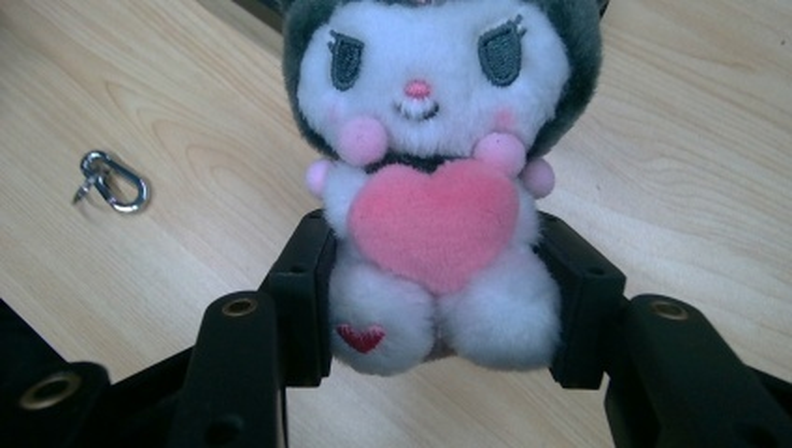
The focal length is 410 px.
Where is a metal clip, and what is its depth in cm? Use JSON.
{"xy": [99, 167], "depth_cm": 24.6}
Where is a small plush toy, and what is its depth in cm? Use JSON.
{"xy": [441, 88], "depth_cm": 6.9}
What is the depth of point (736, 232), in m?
0.210
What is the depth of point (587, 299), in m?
0.071
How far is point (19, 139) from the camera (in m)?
0.260
